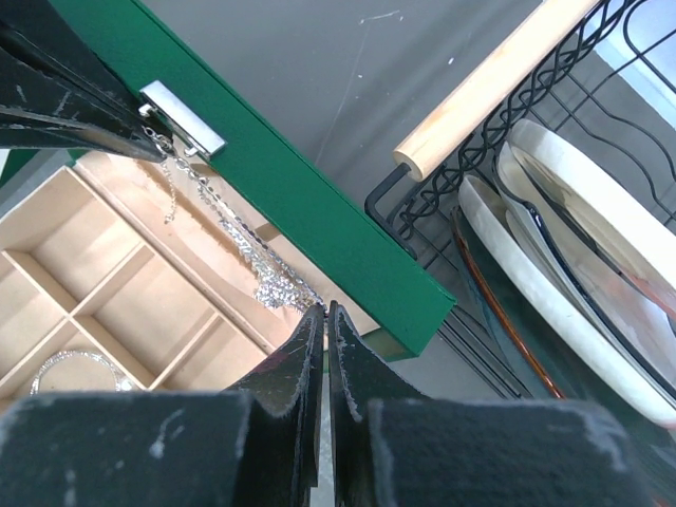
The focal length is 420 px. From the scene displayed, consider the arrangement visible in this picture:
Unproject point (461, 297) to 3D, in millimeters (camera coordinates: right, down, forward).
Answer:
(110, 36, 370)

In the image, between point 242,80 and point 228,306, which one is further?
point 242,80

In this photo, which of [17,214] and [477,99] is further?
[17,214]

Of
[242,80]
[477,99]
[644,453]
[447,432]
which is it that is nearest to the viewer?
[447,432]

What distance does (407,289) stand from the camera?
0.15 m

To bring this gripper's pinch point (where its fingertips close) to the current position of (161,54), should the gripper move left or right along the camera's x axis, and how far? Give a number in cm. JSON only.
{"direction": "left", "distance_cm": 5.9}

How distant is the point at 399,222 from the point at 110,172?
0.761 feet

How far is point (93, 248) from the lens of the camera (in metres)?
0.34

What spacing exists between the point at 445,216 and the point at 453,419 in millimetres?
350

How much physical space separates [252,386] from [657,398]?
0.713 ft

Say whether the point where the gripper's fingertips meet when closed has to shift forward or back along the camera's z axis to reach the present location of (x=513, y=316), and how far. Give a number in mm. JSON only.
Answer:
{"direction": "forward", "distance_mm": 69}

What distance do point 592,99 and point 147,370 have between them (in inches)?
18.56

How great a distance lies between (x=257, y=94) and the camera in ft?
1.21

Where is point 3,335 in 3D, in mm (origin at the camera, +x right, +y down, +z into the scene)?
(-266, 62, 326)

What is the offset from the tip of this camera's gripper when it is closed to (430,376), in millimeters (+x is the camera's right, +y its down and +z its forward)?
(85, 85, 215)

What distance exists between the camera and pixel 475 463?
0.03 meters

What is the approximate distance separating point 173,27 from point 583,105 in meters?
0.39

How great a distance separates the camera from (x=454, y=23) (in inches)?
15.56

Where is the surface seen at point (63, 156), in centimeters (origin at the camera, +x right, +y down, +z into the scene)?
(-23.3, -8.5, 34.7)

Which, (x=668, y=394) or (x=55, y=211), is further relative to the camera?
(x=55, y=211)

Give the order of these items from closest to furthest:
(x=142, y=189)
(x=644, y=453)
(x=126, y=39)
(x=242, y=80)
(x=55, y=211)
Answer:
1. (x=126, y=39)
2. (x=644, y=453)
3. (x=142, y=189)
4. (x=55, y=211)
5. (x=242, y=80)

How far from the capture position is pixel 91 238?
1.115 ft

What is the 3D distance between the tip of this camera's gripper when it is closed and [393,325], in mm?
24

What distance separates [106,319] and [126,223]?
0.311 feet

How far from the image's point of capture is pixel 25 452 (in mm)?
31

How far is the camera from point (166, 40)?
147 millimetres

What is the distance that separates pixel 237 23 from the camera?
14.67 inches
